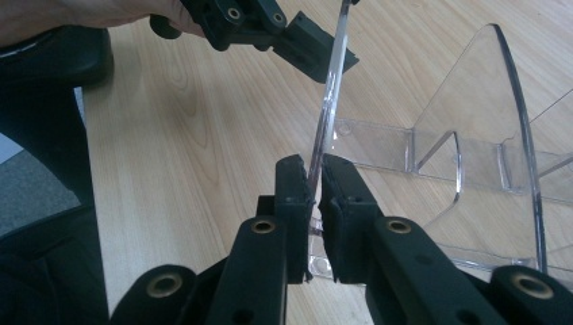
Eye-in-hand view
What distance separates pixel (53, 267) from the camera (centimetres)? 30.4 centimetres
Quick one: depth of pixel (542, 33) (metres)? 0.333 metres
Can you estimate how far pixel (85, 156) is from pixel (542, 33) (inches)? 22.8 inches
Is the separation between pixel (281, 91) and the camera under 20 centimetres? No
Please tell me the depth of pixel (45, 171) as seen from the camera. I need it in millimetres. 951 millimetres
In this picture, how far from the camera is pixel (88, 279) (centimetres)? 29.7 centimetres
